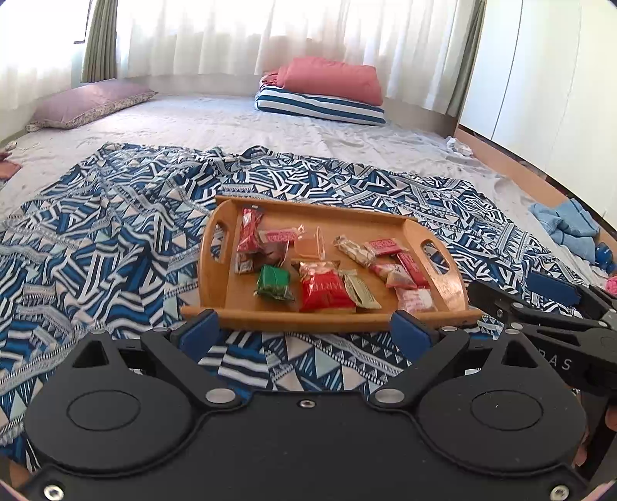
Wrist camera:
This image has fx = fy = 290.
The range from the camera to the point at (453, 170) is 989 millimetres.
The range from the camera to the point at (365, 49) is 1437 millimetres.
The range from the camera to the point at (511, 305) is 140 millimetres.
